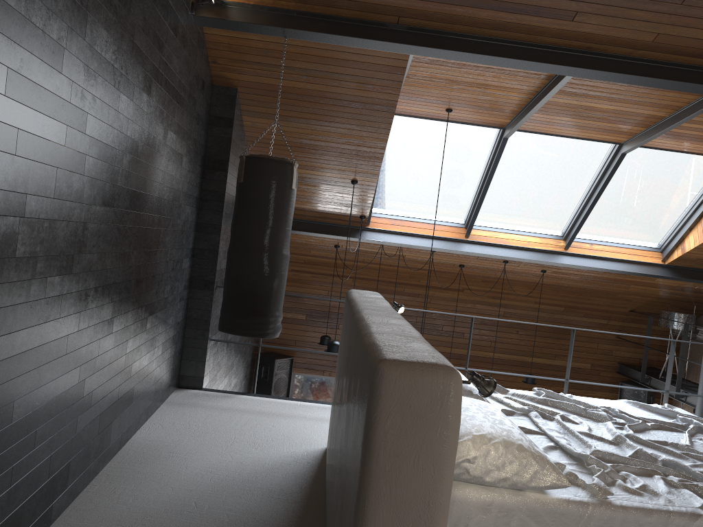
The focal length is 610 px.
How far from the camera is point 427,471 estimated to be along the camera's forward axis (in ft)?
5.23

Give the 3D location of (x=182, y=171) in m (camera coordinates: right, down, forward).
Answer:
(-1.24, -0.66, 4.45)

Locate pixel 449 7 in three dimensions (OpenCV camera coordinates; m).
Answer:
(0.66, -1.73, 4.13)

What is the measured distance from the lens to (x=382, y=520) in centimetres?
160

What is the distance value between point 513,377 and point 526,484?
8399mm

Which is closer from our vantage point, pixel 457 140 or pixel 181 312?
pixel 181 312

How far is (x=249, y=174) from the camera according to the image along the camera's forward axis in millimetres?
4200

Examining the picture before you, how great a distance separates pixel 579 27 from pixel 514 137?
8.71 ft

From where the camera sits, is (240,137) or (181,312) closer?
(181,312)

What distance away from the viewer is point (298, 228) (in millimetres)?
7729

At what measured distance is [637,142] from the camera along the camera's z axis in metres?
6.33

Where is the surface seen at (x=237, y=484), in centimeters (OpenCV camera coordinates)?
(-64, 124, 340)

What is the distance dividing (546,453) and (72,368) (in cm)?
210

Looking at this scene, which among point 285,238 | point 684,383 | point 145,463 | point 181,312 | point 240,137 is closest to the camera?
point 145,463

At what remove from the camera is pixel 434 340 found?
33.0 ft

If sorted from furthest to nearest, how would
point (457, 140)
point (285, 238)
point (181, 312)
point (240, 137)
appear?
point (457, 140) > point (240, 137) > point (181, 312) > point (285, 238)

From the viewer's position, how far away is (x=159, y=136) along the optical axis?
3.72 m

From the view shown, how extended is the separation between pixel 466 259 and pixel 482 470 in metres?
6.54

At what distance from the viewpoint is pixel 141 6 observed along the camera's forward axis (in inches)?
122

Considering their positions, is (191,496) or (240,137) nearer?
(191,496)

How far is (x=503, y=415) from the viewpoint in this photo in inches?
98.3

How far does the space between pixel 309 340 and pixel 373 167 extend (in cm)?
443

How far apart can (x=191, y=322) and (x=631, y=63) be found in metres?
4.04
